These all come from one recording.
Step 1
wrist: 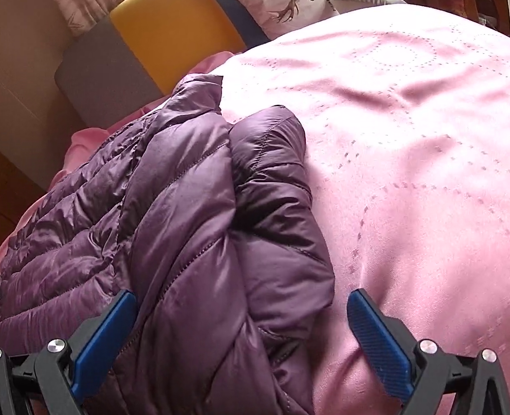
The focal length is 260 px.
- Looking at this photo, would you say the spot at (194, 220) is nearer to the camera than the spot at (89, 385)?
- No.
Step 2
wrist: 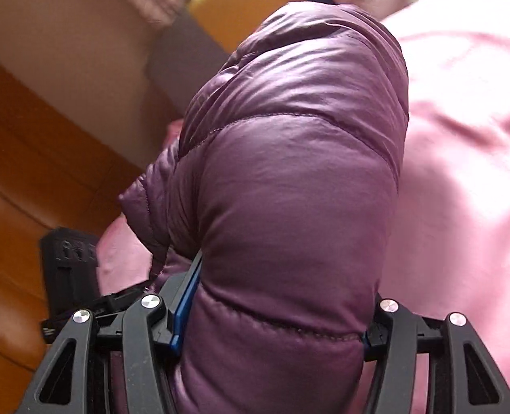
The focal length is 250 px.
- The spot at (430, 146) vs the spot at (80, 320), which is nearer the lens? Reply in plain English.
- Looks like the spot at (80, 320).
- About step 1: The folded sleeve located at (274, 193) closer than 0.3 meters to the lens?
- Yes.
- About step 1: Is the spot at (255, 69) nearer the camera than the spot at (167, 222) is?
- No.
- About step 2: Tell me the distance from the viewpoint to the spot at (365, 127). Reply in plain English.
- Somewhere near 0.082 meters.
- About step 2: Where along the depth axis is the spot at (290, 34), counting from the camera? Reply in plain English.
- Roughly 0.101 meters.
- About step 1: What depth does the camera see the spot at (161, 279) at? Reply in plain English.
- Roughly 0.109 meters from the viewpoint.
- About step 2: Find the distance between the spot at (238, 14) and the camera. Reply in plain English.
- Roughly 0.753 meters.
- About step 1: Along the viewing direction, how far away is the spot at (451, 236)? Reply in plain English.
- Close to 0.116 meters.
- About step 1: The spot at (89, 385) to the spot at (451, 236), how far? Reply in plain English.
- roughly 0.184 meters
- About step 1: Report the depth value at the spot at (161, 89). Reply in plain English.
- Its depth is about 0.932 meters.
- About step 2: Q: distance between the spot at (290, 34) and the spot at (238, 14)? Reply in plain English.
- Close to 0.930 meters.
